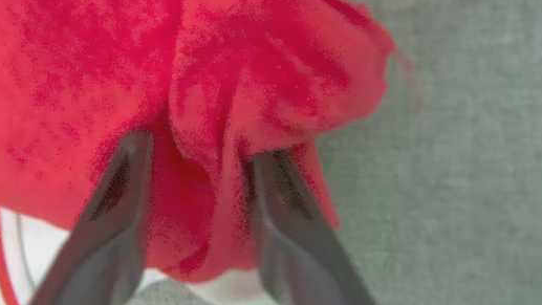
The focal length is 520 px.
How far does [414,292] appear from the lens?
0.451 ft

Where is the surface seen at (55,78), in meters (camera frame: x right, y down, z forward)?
(-0.047, -0.016, 0.106)

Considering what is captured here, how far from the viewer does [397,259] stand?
0.443 feet

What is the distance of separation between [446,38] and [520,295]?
0.218ft

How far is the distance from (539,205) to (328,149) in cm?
5.0

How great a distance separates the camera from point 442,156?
127mm

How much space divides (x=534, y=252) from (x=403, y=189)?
3.5cm

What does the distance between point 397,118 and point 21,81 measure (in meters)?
0.087

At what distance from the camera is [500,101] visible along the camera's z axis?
123 mm

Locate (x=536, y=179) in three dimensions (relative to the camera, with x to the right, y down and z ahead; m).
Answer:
(0.061, 0.006, 0.128)

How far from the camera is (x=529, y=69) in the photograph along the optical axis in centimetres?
12.1

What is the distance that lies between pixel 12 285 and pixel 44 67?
0.059m

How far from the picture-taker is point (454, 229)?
13.2cm

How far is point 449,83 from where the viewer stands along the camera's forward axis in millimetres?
123

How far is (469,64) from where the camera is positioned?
0.398 ft

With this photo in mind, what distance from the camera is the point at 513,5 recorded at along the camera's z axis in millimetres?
118

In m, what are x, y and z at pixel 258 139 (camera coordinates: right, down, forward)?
(-0.002, -0.002, 0.093)
